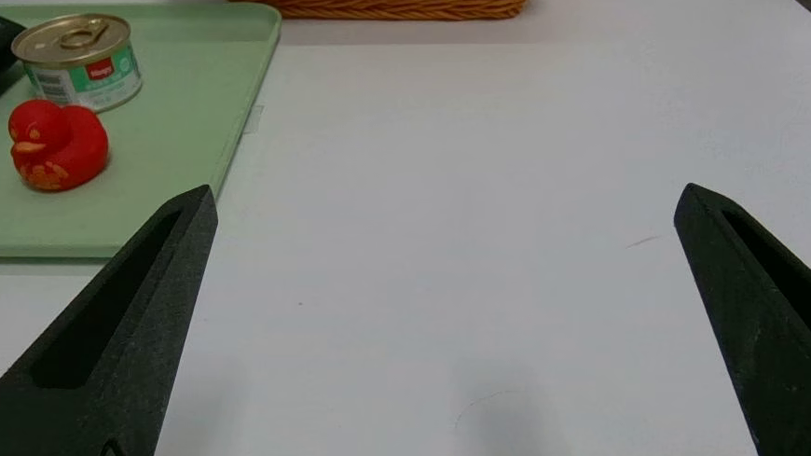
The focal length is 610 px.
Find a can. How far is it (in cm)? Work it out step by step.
Location: (74, 50)
Edge pixels: (28, 76), (132, 52)
Apparent span = √((132 - 28)² + (76 - 52)²) = 107 px
True span ≈ 5.8 cm
Distance from the camera = focal length × true span / apparent span = 610 × 5.8 / 107 = 33.1 cm
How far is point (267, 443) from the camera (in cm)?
20.1
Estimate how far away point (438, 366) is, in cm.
22.3
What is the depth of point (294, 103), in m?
0.367
